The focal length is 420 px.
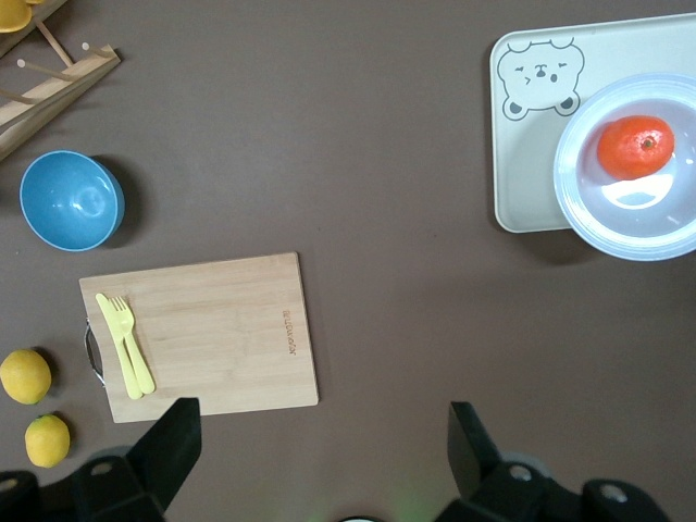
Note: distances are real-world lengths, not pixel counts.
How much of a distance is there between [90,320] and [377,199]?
0.471m

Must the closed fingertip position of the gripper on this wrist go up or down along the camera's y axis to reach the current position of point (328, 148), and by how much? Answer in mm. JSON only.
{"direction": "up", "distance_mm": 227}

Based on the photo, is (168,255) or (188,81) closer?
(188,81)

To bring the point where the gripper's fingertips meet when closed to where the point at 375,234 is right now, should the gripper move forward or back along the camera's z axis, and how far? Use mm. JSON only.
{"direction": "forward", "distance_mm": 448}

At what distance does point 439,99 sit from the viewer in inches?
22.71

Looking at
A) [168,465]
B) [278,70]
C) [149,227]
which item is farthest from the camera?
[149,227]

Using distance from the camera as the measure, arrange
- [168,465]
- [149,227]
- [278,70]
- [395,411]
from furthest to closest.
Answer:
1. [395,411]
2. [149,227]
3. [278,70]
4. [168,465]

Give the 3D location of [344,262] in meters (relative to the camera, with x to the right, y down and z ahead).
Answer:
(-0.011, -0.004, 0.621)

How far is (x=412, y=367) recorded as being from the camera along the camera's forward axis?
646 mm

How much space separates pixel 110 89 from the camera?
587 mm

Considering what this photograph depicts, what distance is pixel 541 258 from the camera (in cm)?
61.0

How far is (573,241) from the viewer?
0.604m

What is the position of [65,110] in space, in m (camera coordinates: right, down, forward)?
(-0.406, -0.221, 0.594)

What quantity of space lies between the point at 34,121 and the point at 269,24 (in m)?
0.351

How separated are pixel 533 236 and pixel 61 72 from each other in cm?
70.5

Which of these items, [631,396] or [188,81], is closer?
[188,81]

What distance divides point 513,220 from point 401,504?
1.606ft

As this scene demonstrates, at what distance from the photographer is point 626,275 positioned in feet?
1.999

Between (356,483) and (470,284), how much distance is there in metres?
0.374

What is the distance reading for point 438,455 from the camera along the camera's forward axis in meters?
0.671

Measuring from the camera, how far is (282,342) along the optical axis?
2.076 feet

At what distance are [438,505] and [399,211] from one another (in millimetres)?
484

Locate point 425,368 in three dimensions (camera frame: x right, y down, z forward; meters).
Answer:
(0.114, 0.157, 0.646)

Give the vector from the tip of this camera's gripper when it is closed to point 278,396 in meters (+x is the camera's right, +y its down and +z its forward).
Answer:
(-0.101, 0.139, 0.484)

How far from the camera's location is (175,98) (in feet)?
1.923

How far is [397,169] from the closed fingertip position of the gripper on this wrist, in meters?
0.480

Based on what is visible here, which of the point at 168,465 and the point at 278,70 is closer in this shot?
the point at 168,465
